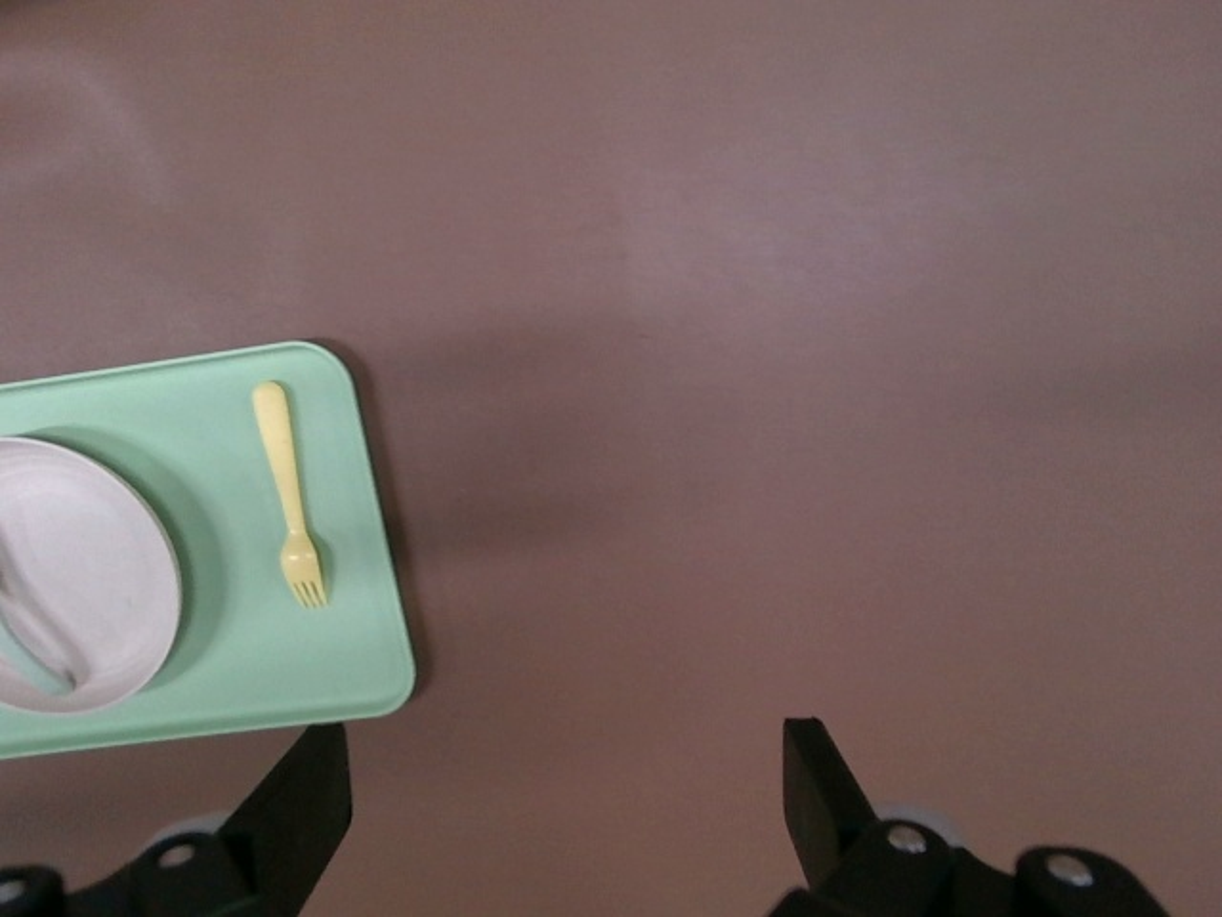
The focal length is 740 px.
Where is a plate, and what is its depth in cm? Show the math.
Position in the image: (84, 554)
Edges: (90, 459), (90, 709)
Apparent span = 709 - 459 = 250 px
Actual span ≈ 18.0 cm
Depth = focal length * actual span / apparent span = 740 * 18.0 / 250 = 53.3 cm
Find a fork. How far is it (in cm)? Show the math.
Position in the image: (293, 495)
Edges: (265, 383), (309, 606)
Apparent span = sqrt((309 - 265)^2 + (606 - 383)^2) = 227 px
Actual span ≈ 15.5 cm
Depth = focal length * actual span / apparent span = 740 * 15.5 / 227 = 50.5 cm
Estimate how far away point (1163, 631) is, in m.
0.497
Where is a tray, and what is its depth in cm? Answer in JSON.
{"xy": [365, 572], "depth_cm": 50.5}
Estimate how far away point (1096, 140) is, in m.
0.432
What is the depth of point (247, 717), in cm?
53.3
